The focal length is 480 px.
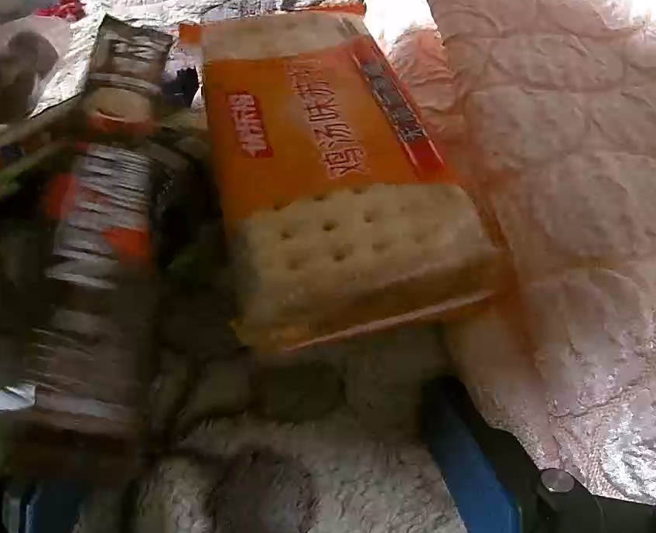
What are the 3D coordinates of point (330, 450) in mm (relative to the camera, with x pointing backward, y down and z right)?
(-103, 42, 1)

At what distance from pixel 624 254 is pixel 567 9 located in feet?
0.296

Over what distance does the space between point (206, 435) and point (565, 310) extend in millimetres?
85

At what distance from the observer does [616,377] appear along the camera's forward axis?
0.084m

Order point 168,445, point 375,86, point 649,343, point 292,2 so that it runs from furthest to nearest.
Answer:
1. point 292,2
2. point 375,86
3. point 168,445
4. point 649,343

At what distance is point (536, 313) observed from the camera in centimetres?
10.0

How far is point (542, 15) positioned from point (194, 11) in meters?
0.227

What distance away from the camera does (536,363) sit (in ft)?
0.327

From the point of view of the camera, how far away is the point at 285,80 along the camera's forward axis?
124 mm

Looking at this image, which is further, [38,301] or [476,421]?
[38,301]

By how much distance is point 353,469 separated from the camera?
10.0cm

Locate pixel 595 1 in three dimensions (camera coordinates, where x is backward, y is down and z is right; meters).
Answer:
(-0.126, -0.089, 0.095)

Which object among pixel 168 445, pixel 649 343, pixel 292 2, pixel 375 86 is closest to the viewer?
pixel 649 343

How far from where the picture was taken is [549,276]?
0.099 meters

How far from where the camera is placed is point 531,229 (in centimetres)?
10.3

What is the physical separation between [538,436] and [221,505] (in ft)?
0.233

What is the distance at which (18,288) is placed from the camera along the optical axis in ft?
0.375

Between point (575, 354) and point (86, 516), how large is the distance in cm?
11.3

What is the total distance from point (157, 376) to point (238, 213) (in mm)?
47

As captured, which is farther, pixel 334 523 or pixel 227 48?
pixel 227 48

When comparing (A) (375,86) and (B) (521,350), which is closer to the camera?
(B) (521,350)

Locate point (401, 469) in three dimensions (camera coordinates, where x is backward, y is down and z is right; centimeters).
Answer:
(-10.0, 4.5, 1.7)

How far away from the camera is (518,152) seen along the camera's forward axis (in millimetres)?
111
